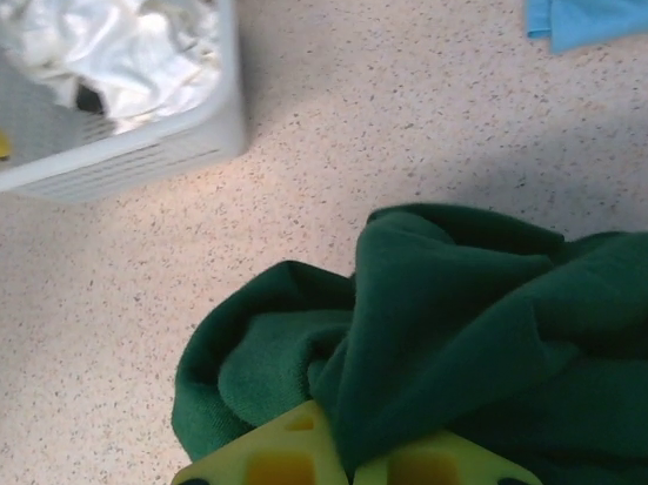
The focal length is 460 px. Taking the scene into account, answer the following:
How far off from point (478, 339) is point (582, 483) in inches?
1.56

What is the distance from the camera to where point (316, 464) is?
0.067 meters

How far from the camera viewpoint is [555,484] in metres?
0.089

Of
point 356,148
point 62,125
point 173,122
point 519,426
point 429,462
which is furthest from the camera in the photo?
point 62,125

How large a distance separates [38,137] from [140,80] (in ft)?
0.477

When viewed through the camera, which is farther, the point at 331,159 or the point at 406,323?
the point at 331,159

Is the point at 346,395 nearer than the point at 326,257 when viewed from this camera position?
Yes

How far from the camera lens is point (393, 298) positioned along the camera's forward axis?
9.3 centimetres

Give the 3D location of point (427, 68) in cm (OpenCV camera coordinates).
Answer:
(8.6, -14.5, 38.4)

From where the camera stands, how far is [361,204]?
1.197ft

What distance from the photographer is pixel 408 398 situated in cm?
7.6

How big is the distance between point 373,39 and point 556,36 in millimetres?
157

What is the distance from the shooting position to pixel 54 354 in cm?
44.4

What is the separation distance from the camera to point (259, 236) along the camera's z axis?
1.291 ft

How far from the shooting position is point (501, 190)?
0.324 metres

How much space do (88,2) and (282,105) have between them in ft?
0.659

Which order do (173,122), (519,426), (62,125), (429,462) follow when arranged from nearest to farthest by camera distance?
(429,462)
(519,426)
(173,122)
(62,125)

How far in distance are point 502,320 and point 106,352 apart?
41.2cm

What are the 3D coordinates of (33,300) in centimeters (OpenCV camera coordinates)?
(-29.7, 5.9, 48.0)

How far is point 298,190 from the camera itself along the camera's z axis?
1.291 feet

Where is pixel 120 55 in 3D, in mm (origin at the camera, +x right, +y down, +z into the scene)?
(-189, -174, 441)

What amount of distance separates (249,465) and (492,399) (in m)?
0.046

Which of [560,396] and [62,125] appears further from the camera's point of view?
[62,125]
